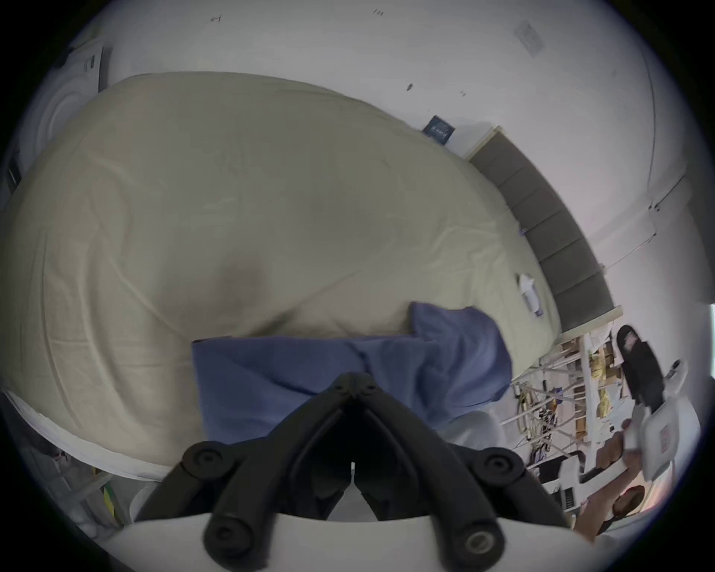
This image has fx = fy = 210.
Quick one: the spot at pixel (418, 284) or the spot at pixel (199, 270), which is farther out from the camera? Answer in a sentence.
Of the spot at pixel (199, 270) and the spot at pixel (418, 284), the one farther from the camera is the spot at pixel (418, 284).
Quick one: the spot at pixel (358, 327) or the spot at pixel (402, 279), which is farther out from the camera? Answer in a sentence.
Of the spot at pixel (402, 279) and the spot at pixel (358, 327), the one farther from the camera is the spot at pixel (402, 279).
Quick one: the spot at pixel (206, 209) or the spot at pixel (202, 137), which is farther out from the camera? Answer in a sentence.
Of the spot at pixel (202, 137) and the spot at pixel (206, 209), the one farther from the camera is the spot at pixel (202, 137).
